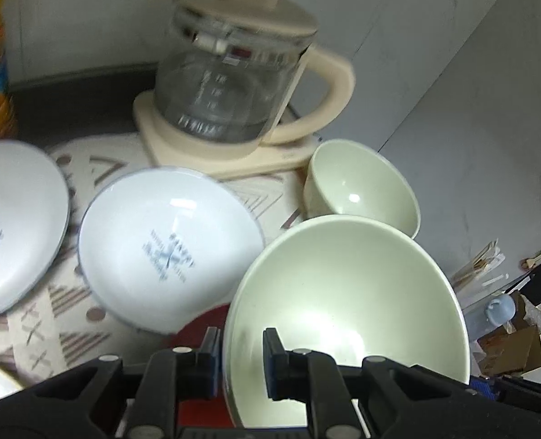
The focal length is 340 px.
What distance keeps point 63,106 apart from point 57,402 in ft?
1.341

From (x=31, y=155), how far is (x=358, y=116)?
0.756 meters

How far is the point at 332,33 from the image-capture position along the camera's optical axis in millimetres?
536

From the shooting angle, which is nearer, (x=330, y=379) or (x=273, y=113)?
(x=330, y=379)

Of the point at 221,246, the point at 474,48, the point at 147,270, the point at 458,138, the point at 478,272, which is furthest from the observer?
the point at 458,138

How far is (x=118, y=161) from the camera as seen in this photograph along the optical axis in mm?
350

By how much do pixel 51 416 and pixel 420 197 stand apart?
108.0 cm

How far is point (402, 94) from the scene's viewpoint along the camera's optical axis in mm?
831

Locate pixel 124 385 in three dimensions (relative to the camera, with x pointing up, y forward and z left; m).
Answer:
(-0.048, 0.083, 0.042)

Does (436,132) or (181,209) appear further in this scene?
(436,132)

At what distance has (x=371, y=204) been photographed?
0.438m

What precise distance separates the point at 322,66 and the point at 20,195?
0.335 meters

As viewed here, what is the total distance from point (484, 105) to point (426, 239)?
46.3 centimetres

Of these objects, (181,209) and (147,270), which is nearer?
(147,270)

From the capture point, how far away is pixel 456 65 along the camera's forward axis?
77.2cm

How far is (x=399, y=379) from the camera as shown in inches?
3.38

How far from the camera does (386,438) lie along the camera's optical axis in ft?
0.176

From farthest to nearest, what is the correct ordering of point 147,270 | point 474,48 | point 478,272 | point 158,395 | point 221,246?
point 474,48 > point 478,272 > point 221,246 > point 147,270 > point 158,395

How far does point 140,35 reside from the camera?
1.221 feet

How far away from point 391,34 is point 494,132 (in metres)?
0.400

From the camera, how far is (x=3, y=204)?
26.6cm

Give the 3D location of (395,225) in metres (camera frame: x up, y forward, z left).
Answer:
(-0.005, 0.405, -0.158)

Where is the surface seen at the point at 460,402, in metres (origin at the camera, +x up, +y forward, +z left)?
(-0.042, 0.062, -0.047)
